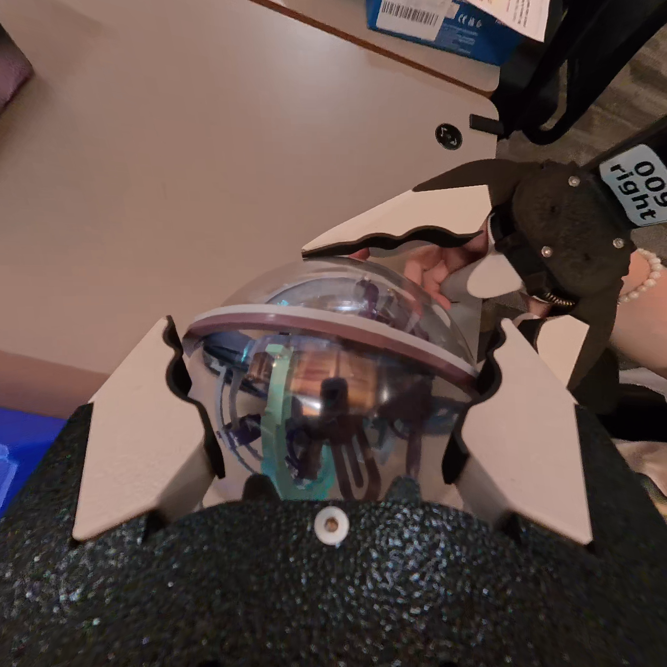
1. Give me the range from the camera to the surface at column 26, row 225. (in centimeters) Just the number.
22.8
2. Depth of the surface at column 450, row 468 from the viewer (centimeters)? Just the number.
7.4
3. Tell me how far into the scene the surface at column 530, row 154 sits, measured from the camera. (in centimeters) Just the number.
138.3
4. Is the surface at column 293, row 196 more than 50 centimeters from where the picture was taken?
No.
